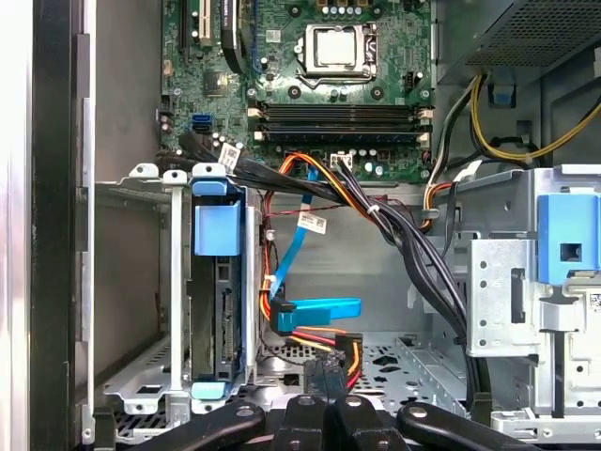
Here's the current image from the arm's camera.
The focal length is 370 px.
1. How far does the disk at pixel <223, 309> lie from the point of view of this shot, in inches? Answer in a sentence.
The camera is separated from the disk at pixel <223, 309> by 8 inches.
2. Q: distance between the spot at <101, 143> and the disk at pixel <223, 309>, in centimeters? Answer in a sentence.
The 3D distance between the spot at <101, 143> and the disk at pixel <223, 309> comes to 14 centimeters.
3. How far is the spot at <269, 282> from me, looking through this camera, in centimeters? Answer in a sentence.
The spot at <269, 282> has a depth from the camera of 27 centimeters.
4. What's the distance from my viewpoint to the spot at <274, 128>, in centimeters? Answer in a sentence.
The distance between the lens and the spot at <274, 128> is 33 centimeters.
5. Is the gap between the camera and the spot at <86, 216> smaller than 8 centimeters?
no
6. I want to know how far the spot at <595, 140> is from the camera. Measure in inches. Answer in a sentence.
From the lens, the spot at <595, 140> is about 11 inches away.
